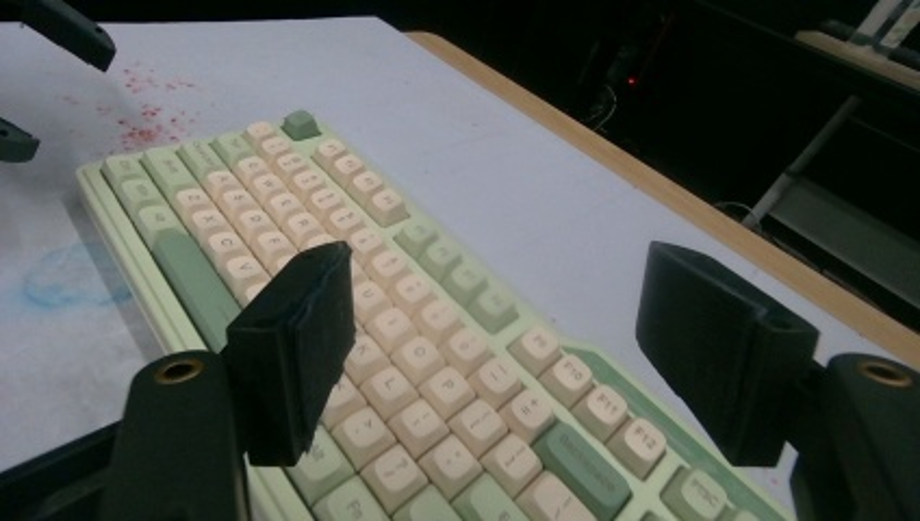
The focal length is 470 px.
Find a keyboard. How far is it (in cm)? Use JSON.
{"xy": [493, 424], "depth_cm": 18.3}
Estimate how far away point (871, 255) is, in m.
1.34
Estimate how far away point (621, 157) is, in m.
0.51
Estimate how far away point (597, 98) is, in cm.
186.6
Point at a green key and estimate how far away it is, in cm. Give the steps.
Pixel: (569, 456)
Opposite edges: (569, 485), (600, 454)
Apparent span = sqrt((600 - 569)^2 + (485 - 454)^2) = 44 px
Physical span ≈ 1.7 cm
Distance from the camera = focal length * physical span / apparent span = 470 * 1.7 / 44 = 18.2 cm
